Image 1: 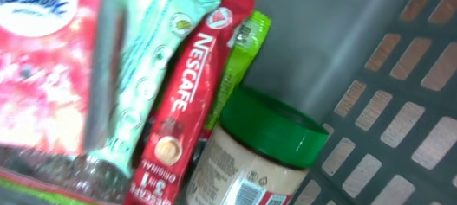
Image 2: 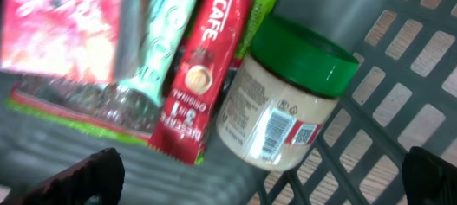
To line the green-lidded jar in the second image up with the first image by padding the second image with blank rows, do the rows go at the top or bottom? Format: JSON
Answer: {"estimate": "top"}
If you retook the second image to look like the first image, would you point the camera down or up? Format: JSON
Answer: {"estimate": "up"}
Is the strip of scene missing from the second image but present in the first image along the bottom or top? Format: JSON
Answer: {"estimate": "top"}
